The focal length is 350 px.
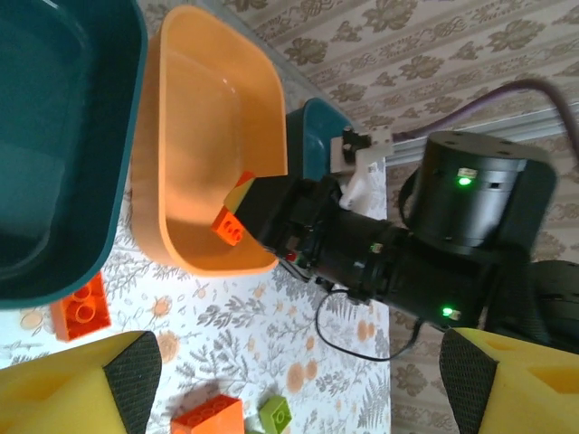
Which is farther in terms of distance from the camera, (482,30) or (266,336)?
(482,30)

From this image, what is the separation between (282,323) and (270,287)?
5.3 centimetres

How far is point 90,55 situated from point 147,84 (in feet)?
0.173

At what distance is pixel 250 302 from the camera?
427 millimetres

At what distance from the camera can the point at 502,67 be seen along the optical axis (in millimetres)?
574

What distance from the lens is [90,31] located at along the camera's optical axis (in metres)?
0.286

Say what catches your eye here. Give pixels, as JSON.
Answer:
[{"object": "purple-grey cable", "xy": [505, 89]}]

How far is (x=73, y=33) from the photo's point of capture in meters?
0.283

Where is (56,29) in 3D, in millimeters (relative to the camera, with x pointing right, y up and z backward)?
(-185, 148, -274)

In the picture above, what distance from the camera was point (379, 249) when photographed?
0.784ft

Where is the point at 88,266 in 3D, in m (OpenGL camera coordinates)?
(-0.131, -0.031, -0.224)

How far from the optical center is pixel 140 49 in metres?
0.268

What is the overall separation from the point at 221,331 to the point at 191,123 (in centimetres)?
22.8

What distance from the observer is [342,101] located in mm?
694

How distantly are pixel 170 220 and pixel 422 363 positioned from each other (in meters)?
0.671

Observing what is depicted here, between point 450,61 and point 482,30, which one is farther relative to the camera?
point 450,61

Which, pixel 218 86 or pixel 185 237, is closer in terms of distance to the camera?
pixel 185 237

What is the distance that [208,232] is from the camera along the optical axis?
38.1 cm
